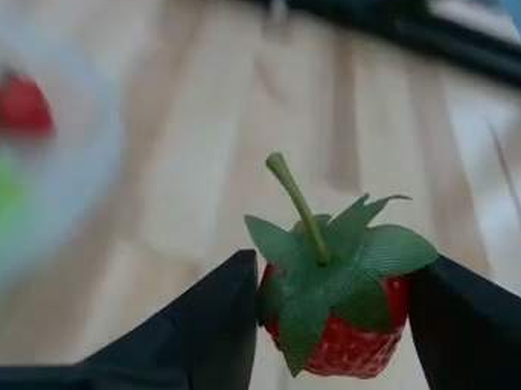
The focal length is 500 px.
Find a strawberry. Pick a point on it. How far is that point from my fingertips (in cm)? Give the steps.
Where the fingertips would meet: at (329, 270), depth ~ 11.0 cm
Strawberry: at (20, 104), depth ~ 24.6 cm
Forward = object depth - fingertip depth = 24.6 - 11.0 = 13.6 cm
Right of the fingertips ~ -14.2 cm
Down from the fingertips ~ -5.9 cm
Distance = sqrt(forward**2 + right**2 + down**2) = sqrt(13.6**2 + (-14.2)**2 + (-5.9)**2) = 20.5 cm
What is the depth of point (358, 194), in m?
0.325
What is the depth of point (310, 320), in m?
0.091
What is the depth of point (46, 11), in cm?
35.5
